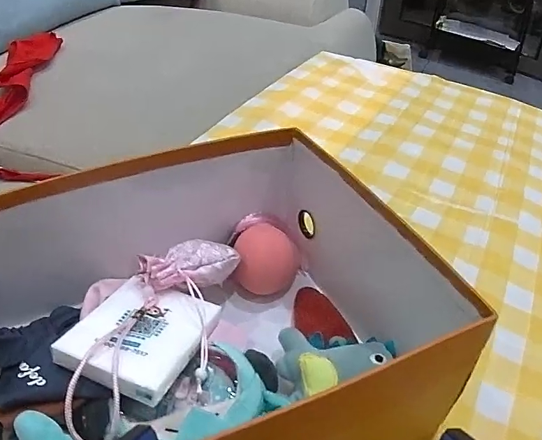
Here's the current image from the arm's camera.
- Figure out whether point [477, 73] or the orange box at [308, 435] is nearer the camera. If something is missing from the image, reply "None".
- The orange box at [308, 435]
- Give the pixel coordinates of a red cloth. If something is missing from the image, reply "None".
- [4, 96]
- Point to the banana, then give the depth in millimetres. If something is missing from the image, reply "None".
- None
